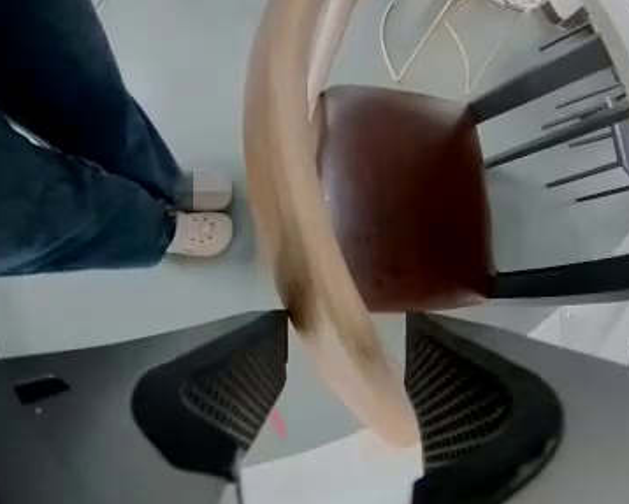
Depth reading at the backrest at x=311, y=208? Roughly 10.1 cm from the viewpoint.
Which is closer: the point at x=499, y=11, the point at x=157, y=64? The point at x=157, y=64, it seems.
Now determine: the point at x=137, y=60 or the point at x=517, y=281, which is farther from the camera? That's the point at x=137, y=60.
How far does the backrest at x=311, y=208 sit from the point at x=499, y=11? Estimated: 197.2 cm.
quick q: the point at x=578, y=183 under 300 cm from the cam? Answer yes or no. yes
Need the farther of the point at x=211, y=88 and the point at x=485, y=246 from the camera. I think the point at x=211, y=88.
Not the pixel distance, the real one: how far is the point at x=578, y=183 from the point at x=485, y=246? About 138.0 cm.
